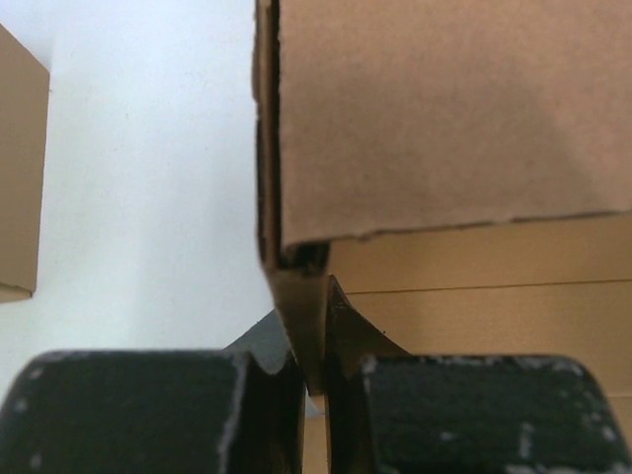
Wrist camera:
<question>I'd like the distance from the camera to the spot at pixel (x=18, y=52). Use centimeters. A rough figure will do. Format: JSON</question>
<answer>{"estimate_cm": 27}</answer>
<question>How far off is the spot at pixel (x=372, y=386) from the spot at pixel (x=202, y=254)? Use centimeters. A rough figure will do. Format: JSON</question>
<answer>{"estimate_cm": 23}</answer>
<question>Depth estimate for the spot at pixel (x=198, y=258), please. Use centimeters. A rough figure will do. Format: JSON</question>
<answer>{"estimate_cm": 24}</answer>
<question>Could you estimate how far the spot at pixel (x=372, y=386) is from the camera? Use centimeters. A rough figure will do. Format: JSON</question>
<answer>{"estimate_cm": 3}</answer>
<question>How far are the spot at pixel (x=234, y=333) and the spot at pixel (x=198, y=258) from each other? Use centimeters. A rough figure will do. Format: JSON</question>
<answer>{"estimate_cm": 5}</answer>
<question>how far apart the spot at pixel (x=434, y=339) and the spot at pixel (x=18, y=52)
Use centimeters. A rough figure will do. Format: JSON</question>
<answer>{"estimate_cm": 34}</answer>
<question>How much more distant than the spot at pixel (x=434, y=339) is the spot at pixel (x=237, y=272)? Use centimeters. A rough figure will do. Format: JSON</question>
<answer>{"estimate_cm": 4}</answer>
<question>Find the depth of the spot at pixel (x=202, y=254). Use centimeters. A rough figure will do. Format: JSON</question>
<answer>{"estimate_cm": 25}</answer>
